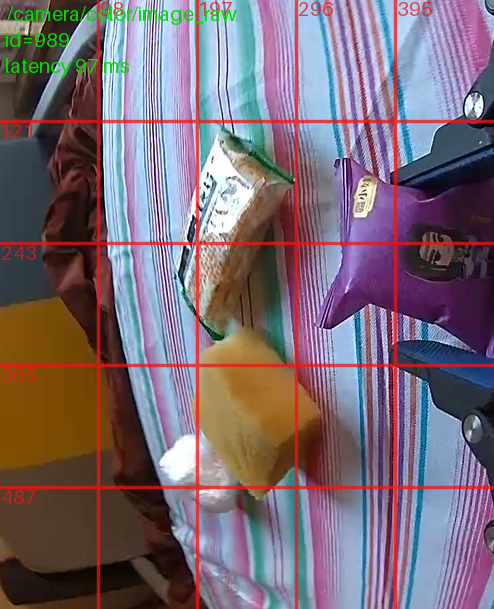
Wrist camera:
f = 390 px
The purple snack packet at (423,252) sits 9.3 centimeters from the camera.
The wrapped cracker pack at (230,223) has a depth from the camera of 17.1 centimeters.
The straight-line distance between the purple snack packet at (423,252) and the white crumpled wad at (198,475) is 21.9 centimeters.
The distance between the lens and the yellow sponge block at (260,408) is 17.1 centimeters.
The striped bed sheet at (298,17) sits 14.3 centimeters from the camera.
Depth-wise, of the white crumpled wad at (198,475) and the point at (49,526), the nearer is the white crumpled wad at (198,475).
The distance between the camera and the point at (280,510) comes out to 22.4 centimeters.
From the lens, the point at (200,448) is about 26.3 centimeters away.
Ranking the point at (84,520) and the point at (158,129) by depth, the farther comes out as the point at (84,520).
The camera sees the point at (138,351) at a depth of 34.5 centimeters.
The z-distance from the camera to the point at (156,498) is 41.7 centimeters.
